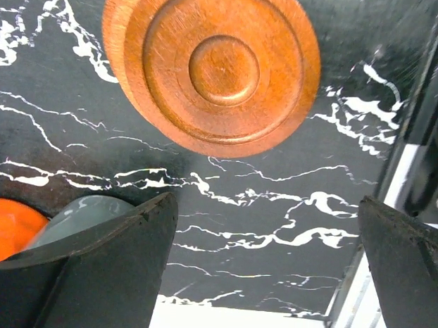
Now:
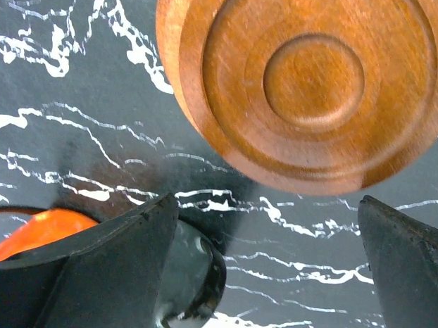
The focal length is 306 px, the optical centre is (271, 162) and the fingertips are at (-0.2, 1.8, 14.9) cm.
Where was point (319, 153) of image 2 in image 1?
[232, 124]
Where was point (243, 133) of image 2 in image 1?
[174, 109]
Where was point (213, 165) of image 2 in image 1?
[150, 146]
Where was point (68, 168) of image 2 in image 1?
[5, 155]
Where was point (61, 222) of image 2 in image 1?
out of view
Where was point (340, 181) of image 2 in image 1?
[249, 144]
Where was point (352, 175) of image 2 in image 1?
[256, 139]
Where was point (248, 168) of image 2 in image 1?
[179, 137]
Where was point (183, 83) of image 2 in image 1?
[126, 69]
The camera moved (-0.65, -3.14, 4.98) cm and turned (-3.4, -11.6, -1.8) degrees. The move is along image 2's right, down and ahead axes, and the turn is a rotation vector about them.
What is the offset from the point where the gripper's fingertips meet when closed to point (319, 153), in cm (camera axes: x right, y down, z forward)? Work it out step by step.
In image 1: (232, 124)
Lens distortion: small
Without the rotation = (232, 124) rotated by (3.4, 11.6, 1.8) degrees = (296, 105)
Parallax in y = 105 − 153 = -48 px
Pixels from centre = 105 − 162 = -57 px
Depth = (focal length × move down − pixels from centre × move ahead) ÷ parallax = (306 × (-3.14) − (-57) × 4.98) ÷ (-48) = (-960.84 − (-283.86)) ÷ (-48) = -676.98 ÷ (-48) = 14.1 cm
Right of the camera = (x − centre x) × depth ÷ focal length = (319 − 271) × 14.1 ÷ 306 = 2.2 cm
Down from the camera = (y − centre y) × depth ÷ focal length = (153 − 162) × 14.1 ÷ 306 = -0.4 cm
From the fingertips = (right, down, depth) − fingertips = (2.2, -0.4, 14.1) − (-0.2, 1.8, 14.9) = (2.4, -2.2, -0.8) cm
Between the fingers? no
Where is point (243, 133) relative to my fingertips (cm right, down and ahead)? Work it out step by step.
In image 1: (174, 109)
Lens distortion: small
Without the rotation = (174, 109) rotated by (3.4, 11.6, 1.8) degrees = (240, 91)
Parallax in y = 91 − 133 = -42 px
Pixels from centre = 91 − 162 = -71 px
Depth = (focal length × move down − pixels from centre × move ahead) ÷ parallax = (306 × (-3.14) − (-71) × 4.98) ÷ (-42) = (-960.84 − (-353.58)) ÷ (-42) = -607.26 ÷ (-42) = 14.5 cm
Right of the camera = (x − centre x) × depth ÷ focal length = (243 − 271) × 14.5 ÷ 306 = -1.3 cm
Down from the camera = (y − centre y) × depth ÷ focal length = (133 − 162) × 14.5 ÷ 306 = -1.4 cm
From the fingertips = (right, down, depth) − fingertips = (-1.3, -1.4, 14.5) − (-0.2, 1.8, 14.9) = (-1.1, -3.2, -0.4) cm
Between the fingers? no
